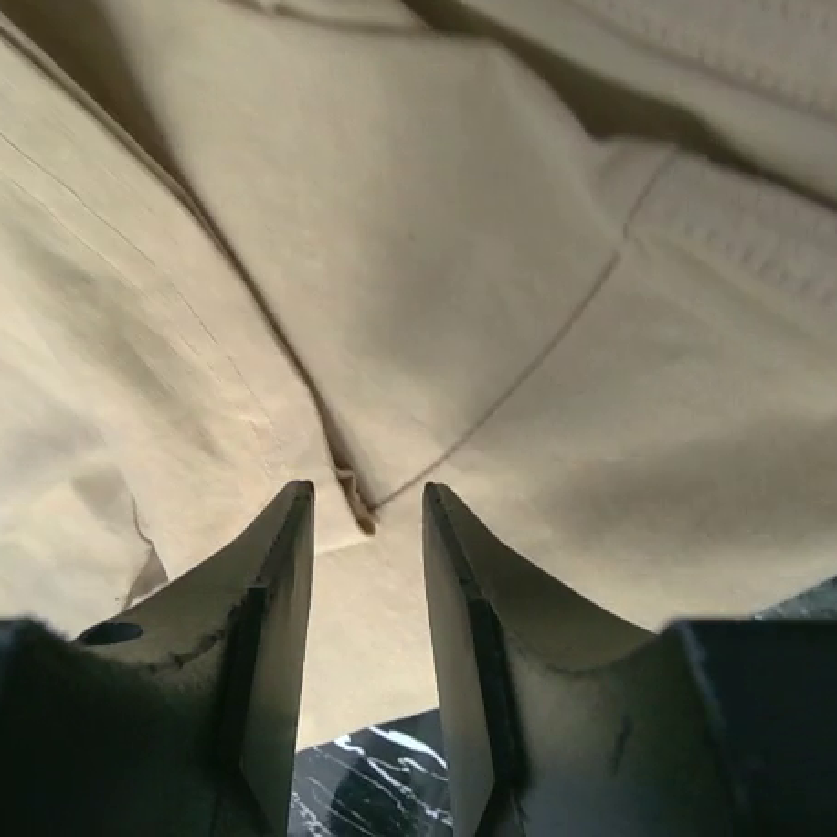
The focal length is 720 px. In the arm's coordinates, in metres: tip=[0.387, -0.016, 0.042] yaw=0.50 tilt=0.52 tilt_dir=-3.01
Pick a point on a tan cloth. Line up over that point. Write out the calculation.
Tan cloth: at (260, 223)
Where the gripper would land: (413, 434)
Error right in the image ≈ -0.034 m
Error up in the image ≈ 0.046 m
Image right, in the arm's axes = (cos(yaw), sin(yaw)) = (cos(0.50), sin(0.50)) = (0.878, 0.479)
Image up, in the arm's axes = (-sin(yaw), cos(yaw)) = (-0.479, 0.878)
Move = error right · image right + error up · image up = -0.034 · (0.878, 0.479) + 0.046 · (-0.479, 0.878) = (-0.052, 0.024) m
Target = tip + move = (0.387, -0.016) + (-0.052, 0.024) = (0.335, 0.008) m
Length of the move = √((-0.052)² + 0.024²) = 0.057 m
Lined up before the move (within 0.02 m)? 0.057 ≥ 0.02, so no
